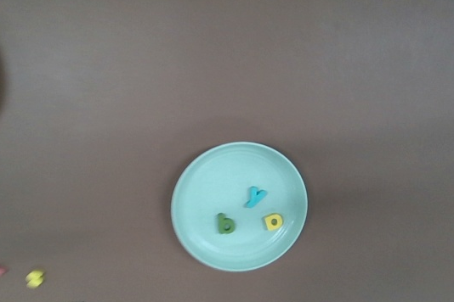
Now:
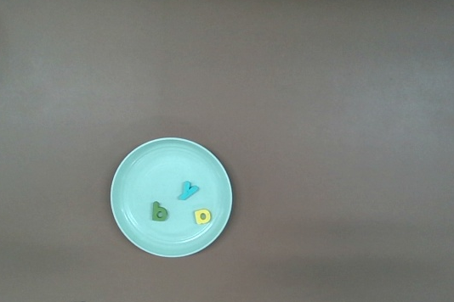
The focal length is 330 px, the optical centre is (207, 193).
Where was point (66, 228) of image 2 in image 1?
[124, 254]
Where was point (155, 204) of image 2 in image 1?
[220, 215]
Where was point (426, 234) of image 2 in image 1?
out of view
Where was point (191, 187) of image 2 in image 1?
[259, 192]
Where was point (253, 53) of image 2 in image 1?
[317, 27]
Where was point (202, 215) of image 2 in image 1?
[273, 220]
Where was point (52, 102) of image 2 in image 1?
[87, 117]
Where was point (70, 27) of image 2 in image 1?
[95, 25]
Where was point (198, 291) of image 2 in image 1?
[274, 298]
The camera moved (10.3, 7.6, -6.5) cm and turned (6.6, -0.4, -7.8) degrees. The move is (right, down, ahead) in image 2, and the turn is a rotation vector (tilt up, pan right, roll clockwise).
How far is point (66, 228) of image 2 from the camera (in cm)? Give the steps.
Same point in image 1: (124, 254)
Lens distortion: small
Without the rotation = (124, 254) rotated by (-6.6, 0.4, 7.8) degrees = (114, 282)
Disparity in y = 282 - 228 = 54 px
Pixels from centre = 282 - 193 = 89 px
Depth = (focal length * move down - pixels from centre * move ahead) / disparity = (330 * 7.6 - 89 * (-6.5)) / 54 = (2508 - (-578.5)) / 54 = 3086.5 / 54 = 57.2 cm
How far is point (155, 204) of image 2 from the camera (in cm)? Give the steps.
Same point in image 1: (220, 215)
Lens distortion: small
Without the rotation = (220, 215) rotated by (-6.6, 0.4, 7.8) degrees = (217, 255)
Disparity in x = 217 - 155 = 62 px
Pixels from centre = 217 - 207 = 10 px
Depth = (focal length * move right - pixels from centre * move ahead) / disparity = (330 * 10.3 - 10 * (-6.5)) / 62 = (3399 - (-65)) / 62 = 3464 / 62 = 55.9 cm
